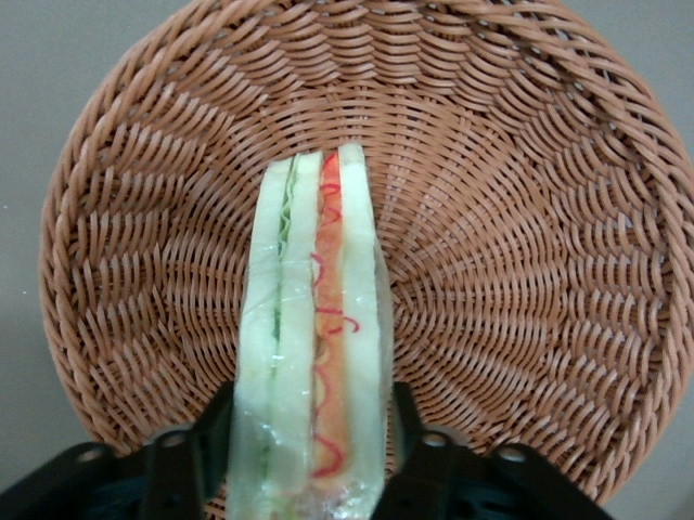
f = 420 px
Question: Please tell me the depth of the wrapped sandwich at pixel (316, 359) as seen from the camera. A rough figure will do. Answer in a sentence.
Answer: Relative to the camera, the wrapped sandwich at pixel (316, 359) sits at a depth of 142 millimetres.

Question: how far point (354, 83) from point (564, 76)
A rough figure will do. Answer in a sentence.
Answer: As the crow flies, point (354, 83) to point (564, 76) is 91 millimetres.

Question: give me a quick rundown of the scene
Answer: A round brown wicker basket sits on a plain grey surface and fills most of the view. A plastic-wrapped sandwich with white bread, a green layer and an orange-red filling is in front of it, between two black gripper fingers at the bottom of the frame.

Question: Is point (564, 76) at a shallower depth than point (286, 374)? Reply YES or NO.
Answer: NO

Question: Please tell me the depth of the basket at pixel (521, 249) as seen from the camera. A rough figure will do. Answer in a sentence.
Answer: The camera is separated from the basket at pixel (521, 249) by 215 millimetres.

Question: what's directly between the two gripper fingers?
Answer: A sandwich in clear plastic wrap is between the fingers.

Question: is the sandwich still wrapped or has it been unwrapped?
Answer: still wrapped

